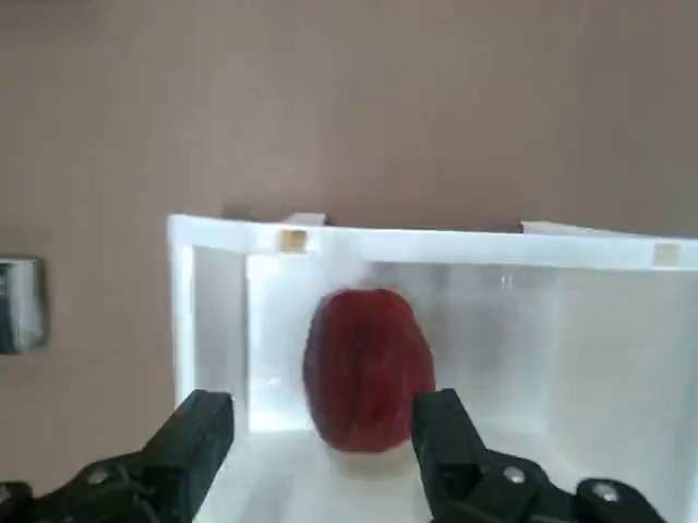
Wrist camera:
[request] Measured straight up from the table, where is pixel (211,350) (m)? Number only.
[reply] 0.042
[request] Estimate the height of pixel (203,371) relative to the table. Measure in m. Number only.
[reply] 0.052
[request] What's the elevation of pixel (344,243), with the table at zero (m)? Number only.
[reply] 0.107
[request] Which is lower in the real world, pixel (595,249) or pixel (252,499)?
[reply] pixel (252,499)
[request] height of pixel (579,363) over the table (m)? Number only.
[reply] 0.016
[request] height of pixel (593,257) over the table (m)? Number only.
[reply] 0.109
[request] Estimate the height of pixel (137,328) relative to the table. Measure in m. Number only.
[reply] 0.000
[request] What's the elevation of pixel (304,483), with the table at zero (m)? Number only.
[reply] 0.048
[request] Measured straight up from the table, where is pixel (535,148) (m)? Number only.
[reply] 0.000
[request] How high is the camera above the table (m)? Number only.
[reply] 0.259
